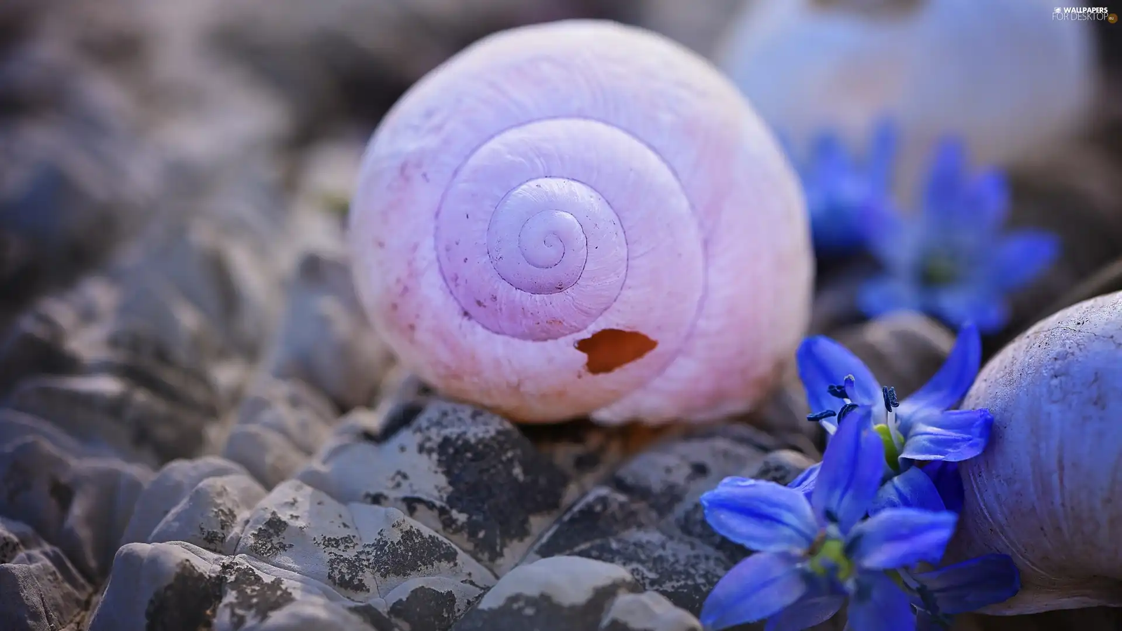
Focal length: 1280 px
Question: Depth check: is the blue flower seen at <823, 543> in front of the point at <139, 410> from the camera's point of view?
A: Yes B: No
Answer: A: Yes

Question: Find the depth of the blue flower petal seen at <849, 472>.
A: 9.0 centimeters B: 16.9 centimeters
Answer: A: 9.0 centimeters

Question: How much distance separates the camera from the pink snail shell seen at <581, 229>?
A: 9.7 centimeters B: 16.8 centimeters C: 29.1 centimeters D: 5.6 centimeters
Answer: A: 9.7 centimeters

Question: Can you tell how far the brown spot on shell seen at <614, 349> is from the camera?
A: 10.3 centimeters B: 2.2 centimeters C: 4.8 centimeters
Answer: A: 10.3 centimeters

